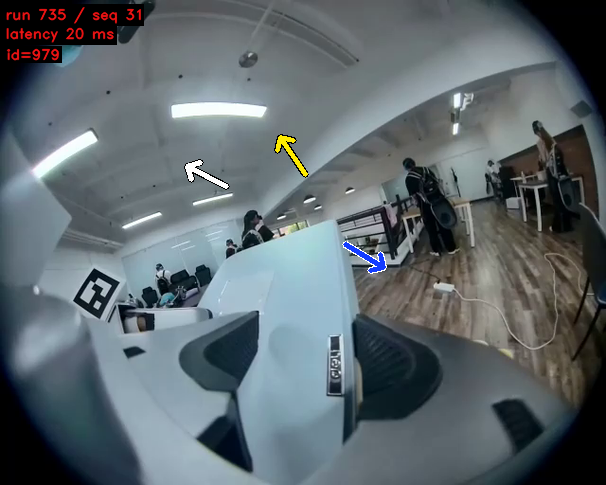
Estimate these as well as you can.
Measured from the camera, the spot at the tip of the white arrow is 281 centimeters away.
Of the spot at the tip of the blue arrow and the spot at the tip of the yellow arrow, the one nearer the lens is the spot at the tip of the blue arrow.
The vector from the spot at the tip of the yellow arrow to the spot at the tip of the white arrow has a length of 253 centimeters.
